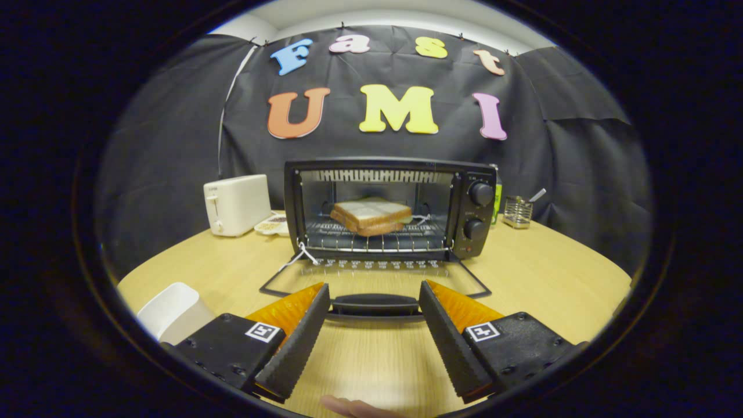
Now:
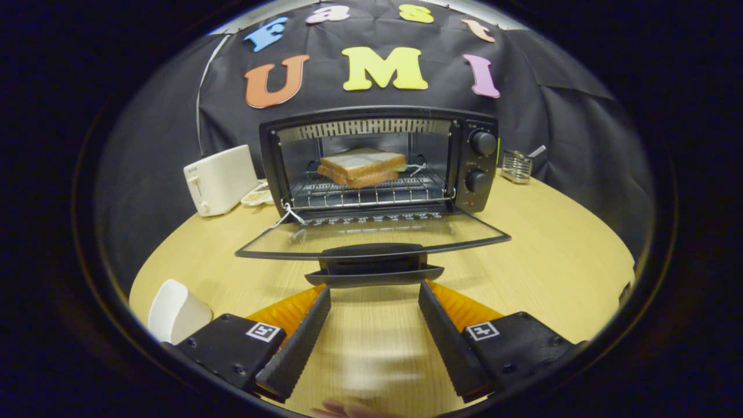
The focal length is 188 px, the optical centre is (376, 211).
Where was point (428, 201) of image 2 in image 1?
[428, 251]
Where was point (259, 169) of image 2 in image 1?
[274, 201]
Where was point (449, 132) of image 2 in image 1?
[451, 184]
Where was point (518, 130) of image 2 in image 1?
[522, 172]
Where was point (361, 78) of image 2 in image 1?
[376, 119]
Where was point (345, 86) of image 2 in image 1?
[361, 126]
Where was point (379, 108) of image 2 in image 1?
[390, 160]
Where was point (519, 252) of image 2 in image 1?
[511, 291]
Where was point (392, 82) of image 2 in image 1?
[405, 125]
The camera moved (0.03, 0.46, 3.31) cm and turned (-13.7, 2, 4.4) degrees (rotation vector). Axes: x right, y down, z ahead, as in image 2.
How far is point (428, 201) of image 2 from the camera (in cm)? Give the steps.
Same point in image 1: (428, 251)
Lens distortion: small
Without the rotation = (428, 251) rotated by (13.7, -2, -4.4) degrees = (421, 202)
Shift in x = 421 - 428 = -7 px, too small to triangulate
Estimated depth ≈ 27.7 cm
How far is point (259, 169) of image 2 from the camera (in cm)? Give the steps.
Same point in image 1: (274, 201)
Lens distortion: too large to triangulate
Estimated depth ≈ 67.7 cm
